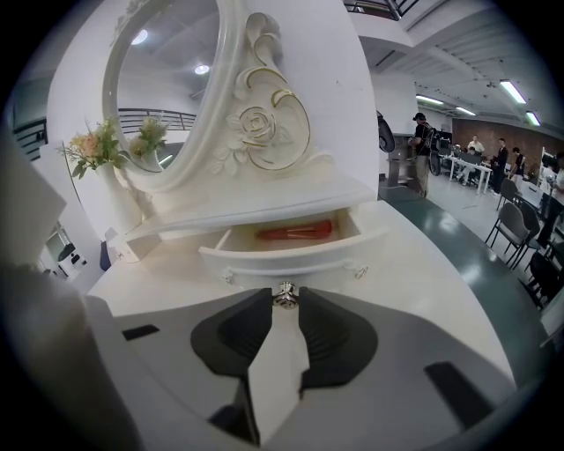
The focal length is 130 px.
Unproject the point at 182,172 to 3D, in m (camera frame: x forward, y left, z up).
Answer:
(0.232, 0.215, 0.111)

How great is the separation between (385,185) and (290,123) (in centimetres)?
326.4

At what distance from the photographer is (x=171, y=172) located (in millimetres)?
234

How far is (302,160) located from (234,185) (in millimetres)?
139

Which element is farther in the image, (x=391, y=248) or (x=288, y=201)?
(x=391, y=248)

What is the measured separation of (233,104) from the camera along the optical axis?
17.0cm

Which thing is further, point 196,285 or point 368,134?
point 368,134

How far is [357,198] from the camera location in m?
0.118

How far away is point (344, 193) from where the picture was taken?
122 mm

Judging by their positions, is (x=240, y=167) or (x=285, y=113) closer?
(x=285, y=113)

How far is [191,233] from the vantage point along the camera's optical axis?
329 millimetres

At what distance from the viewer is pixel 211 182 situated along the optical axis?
25.1cm

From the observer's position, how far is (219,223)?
0.143m

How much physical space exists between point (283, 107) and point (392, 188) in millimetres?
3204

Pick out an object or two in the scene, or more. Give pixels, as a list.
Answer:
- drawer [290,258]

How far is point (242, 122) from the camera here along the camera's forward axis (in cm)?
17.4

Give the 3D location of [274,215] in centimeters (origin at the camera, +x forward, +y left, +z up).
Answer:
(12.5, 0.9, 0.9)

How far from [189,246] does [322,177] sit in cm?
33.8
